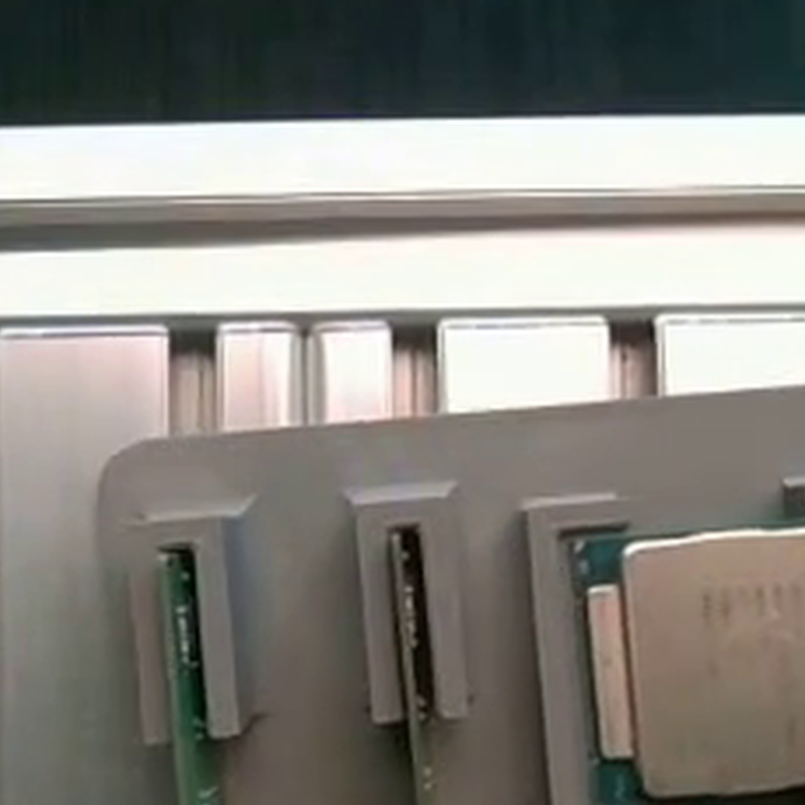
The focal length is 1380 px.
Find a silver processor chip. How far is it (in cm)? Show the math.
Position in the image: (736, 614)
Endpoints: (729, 534), (755, 792)
Size in pixels = √((755 - 729)² + (792 - 534)²) = 259 px
Physical size ≈ 4.3 cm
Distance = focal length × physical size / size in pixels = 1380 × 4.3 / 259 = 22.9 cm
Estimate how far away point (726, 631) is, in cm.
22.9
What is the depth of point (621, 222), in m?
0.257
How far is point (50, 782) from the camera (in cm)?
24.3
